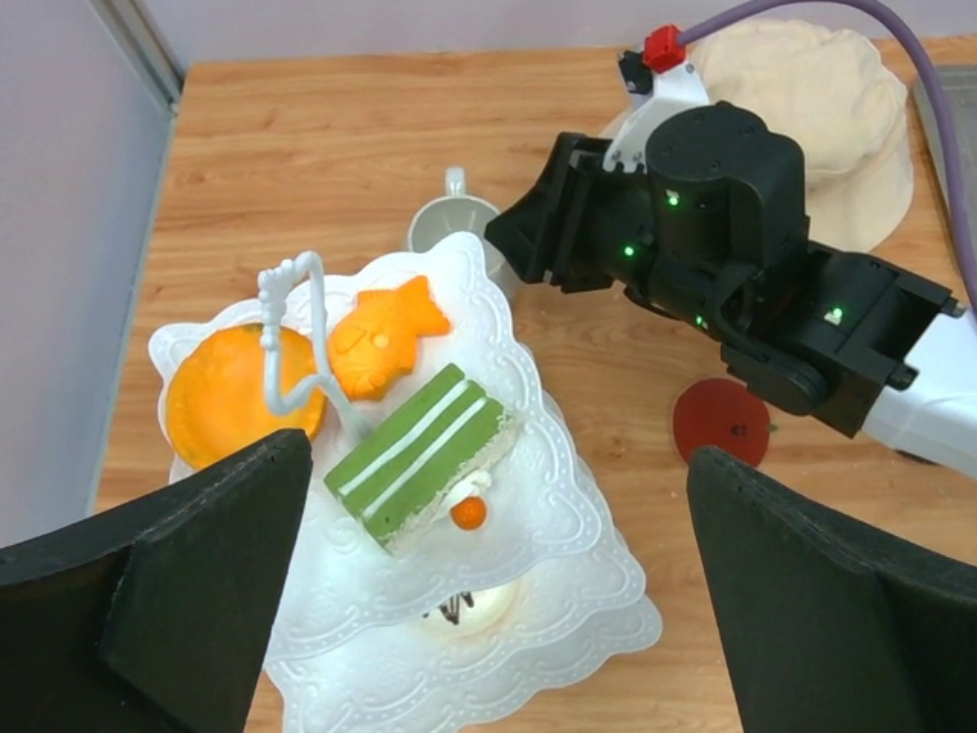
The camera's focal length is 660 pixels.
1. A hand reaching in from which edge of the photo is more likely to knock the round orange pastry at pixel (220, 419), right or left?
Left
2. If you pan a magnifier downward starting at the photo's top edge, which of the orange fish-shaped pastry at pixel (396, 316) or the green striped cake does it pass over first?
The orange fish-shaped pastry
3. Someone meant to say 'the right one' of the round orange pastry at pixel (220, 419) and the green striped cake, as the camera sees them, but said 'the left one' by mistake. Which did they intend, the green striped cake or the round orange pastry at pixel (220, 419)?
The green striped cake
